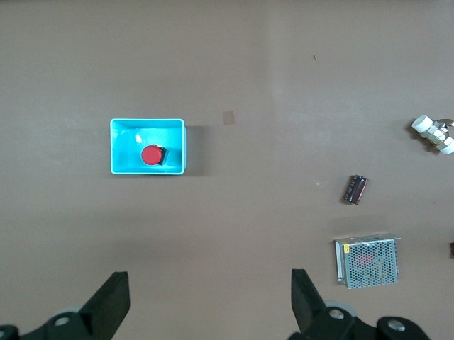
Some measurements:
The straight-line distance between the gripper tips and the red cap is 41.1 cm.
